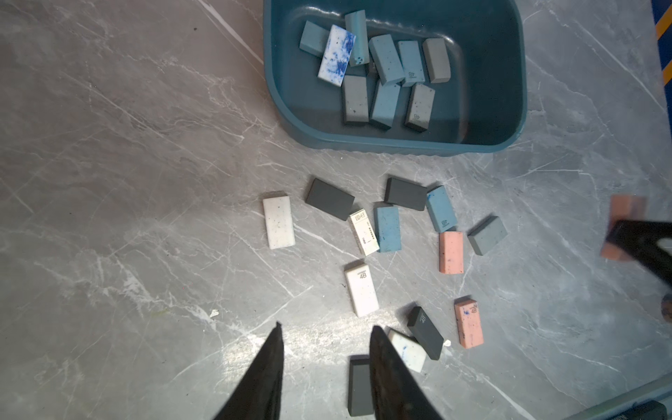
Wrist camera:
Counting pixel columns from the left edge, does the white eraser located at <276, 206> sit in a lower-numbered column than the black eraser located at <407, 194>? Yes.
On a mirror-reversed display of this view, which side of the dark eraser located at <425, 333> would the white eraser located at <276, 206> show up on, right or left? Right.
